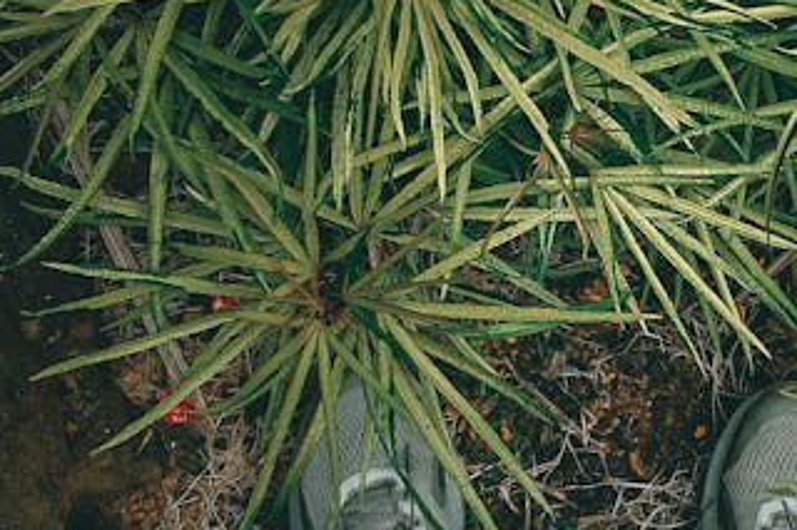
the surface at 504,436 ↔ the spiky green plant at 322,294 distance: 0.205m
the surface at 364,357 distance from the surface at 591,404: 0.222m
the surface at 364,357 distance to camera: 0.800m
